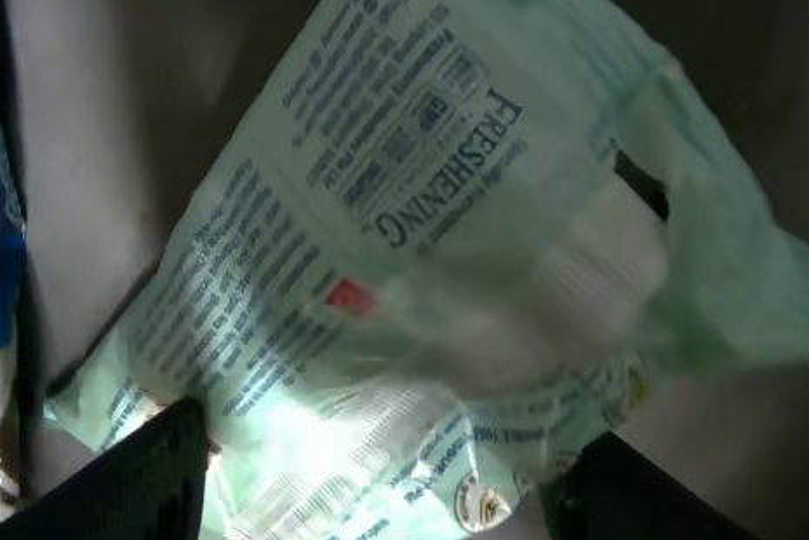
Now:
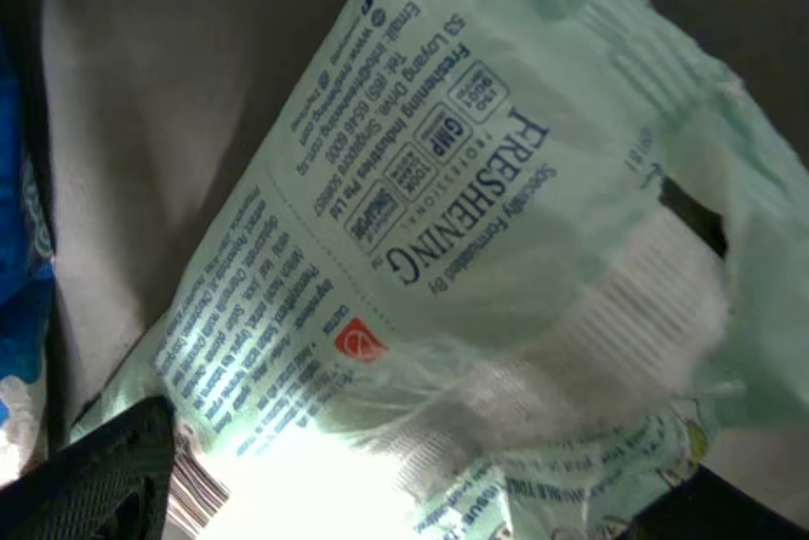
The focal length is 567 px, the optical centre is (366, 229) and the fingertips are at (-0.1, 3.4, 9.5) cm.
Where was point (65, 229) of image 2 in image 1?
[35, 198]
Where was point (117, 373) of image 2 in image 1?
[98, 344]
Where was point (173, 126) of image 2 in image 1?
[142, 97]
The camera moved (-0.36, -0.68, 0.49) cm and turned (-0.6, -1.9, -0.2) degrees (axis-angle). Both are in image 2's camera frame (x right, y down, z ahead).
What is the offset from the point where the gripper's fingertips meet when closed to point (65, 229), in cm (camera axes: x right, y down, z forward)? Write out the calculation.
Match in image 1: (35, 198)
Lens distortion: small
Corrected for the turn = (35, 198) rotated by (0.6, 1.9, 0.2) degrees = (60, 192)
Shift in y = 192 - 229 = -37 px
Pixels from centre = 192 - 229 = -37 px
Depth = (focal length * move down - pixels from centre * move ahead) / shift = (567 * (-0.68) - (-37) * 0.49) / (-37) = (-385.56 - (-18.13)) / (-37) = -367.43 / (-37) = 9.9 cm
Right of the camera = (x - centre x) * depth / focal length = (65 - 366) * 9.9 / 567 = -5.3 cm
Down from the camera = (y - centre y) * depth / focal length = (229 - 229) * 9.9 / 567 = 0.0 cm
Offset = (right, down, depth) - fingertips = (-5.3, 0.0, 9.9) - (-0.1, 3.4, 9.5) = (-5.2, -3.4, 0.4) cm
Between the fingers? no
